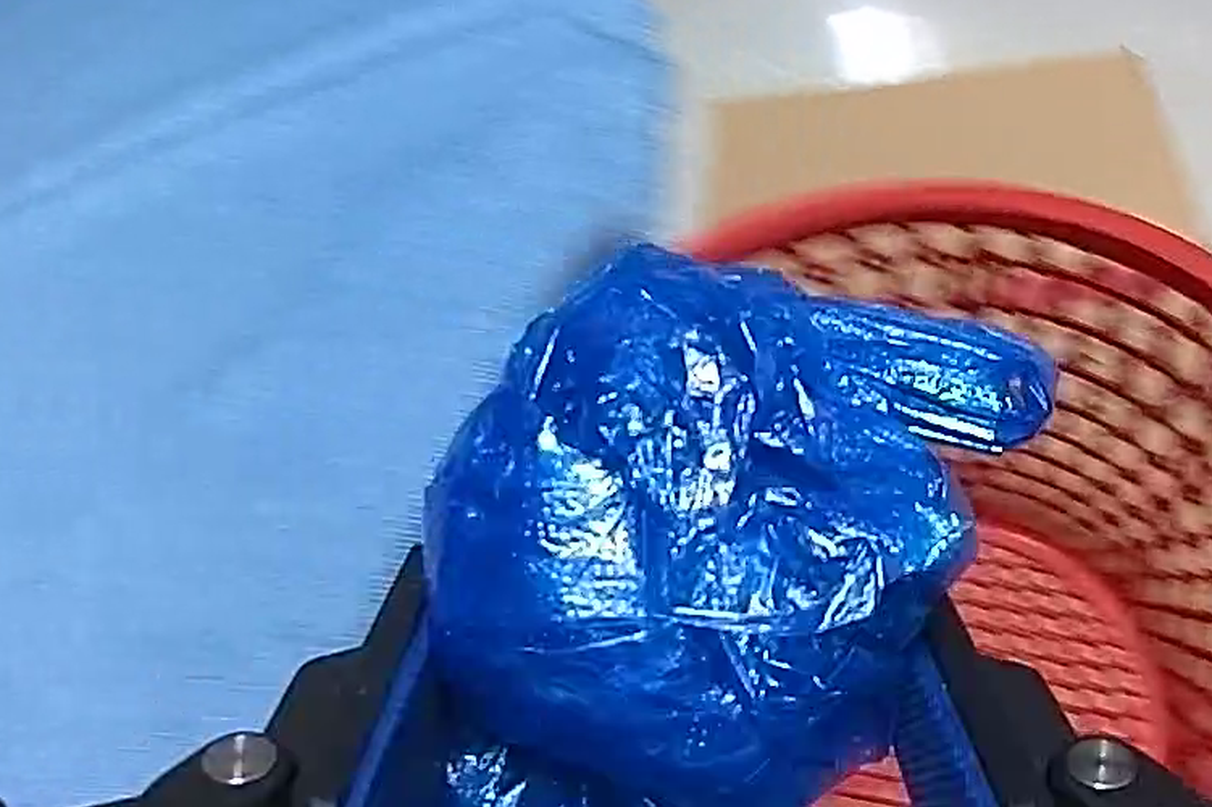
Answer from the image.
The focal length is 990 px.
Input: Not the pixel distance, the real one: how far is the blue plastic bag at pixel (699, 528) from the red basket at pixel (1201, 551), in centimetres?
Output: approx. 23.6 cm
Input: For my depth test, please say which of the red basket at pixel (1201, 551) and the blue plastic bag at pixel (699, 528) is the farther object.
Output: the red basket
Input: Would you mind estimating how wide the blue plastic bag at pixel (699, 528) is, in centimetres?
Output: approx. 5.0 cm
